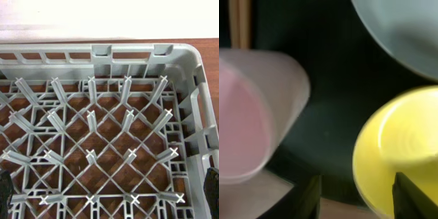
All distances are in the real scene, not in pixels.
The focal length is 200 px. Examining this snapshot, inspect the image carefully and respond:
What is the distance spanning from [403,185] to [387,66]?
0.109m

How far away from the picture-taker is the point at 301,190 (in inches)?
2.90

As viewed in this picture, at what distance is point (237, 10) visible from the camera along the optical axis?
0.175 meters

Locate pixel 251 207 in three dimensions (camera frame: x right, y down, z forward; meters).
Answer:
(-0.099, 0.128, 0.272)

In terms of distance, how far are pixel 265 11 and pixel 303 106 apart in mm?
87

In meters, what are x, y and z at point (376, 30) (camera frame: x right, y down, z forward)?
(0.037, -0.061, 0.148)

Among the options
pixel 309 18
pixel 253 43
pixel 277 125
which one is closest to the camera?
pixel 277 125

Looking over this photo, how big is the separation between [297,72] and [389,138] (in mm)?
96

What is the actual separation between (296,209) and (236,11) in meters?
0.173

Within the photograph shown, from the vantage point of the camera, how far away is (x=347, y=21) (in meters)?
0.156

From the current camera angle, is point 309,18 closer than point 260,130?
No

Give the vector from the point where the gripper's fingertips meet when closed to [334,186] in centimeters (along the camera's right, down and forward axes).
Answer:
(-0.5, 5.2, 12.8)

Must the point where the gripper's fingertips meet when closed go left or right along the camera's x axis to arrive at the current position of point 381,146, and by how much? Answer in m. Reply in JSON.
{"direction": "right", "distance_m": 0.035}

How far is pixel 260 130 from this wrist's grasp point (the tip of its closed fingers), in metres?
0.056

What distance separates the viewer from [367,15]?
140 millimetres

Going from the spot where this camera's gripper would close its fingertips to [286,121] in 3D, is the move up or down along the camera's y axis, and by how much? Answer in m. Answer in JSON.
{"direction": "up", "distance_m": 0.027}

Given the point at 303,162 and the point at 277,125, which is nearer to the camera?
the point at 277,125

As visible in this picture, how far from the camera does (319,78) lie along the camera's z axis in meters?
0.181

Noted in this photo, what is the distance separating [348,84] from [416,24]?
0.073 m

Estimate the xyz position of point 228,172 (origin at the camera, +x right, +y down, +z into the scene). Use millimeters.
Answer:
(-55, 35, 118)

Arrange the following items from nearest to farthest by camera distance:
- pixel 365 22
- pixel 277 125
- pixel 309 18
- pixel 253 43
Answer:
pixel 277 125, pixel 365 22, pixel 309 18, pixel 253 43

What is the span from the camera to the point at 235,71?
0.097 meters

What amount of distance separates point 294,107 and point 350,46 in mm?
69

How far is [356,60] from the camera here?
16.5 cm

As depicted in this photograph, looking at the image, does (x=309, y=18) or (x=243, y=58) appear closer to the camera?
(x=243, y=58)

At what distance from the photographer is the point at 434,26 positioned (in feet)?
0.451

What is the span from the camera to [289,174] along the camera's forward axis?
0.770 ft
